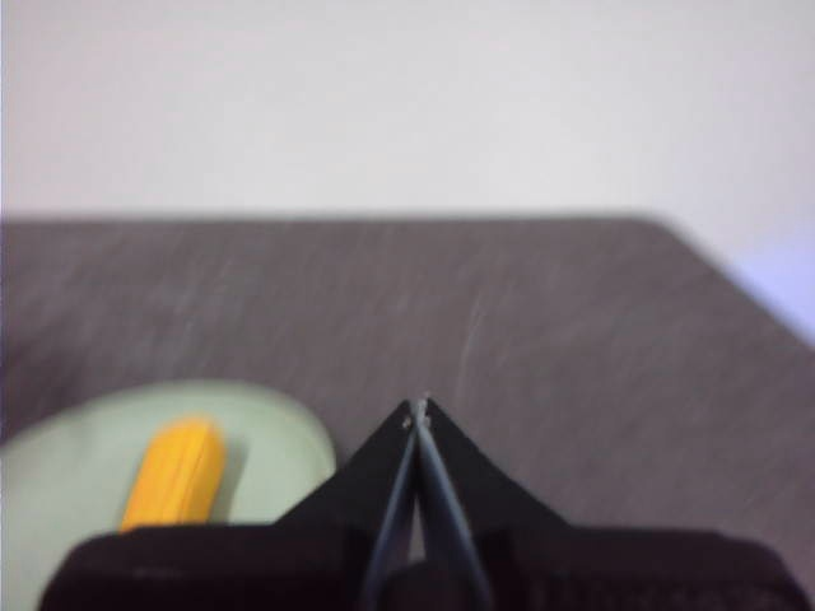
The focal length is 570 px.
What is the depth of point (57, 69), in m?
0.725
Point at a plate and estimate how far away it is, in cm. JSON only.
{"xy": [274, 439], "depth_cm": 36.5}
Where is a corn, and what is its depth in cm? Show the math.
Pixel: (180, 475)
Edge pixels: (140, 467), (216, 491)
Span in pixels = sqrt((216 - 140)^2 + (491 - 467)^2) = 80 px
True span: about 4.1 cm
Distance from the camera = focal length * true span / span in pixels = 570 * 4.1 / 80 = 29.2 cm
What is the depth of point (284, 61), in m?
0.721
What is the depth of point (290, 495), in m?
0.329
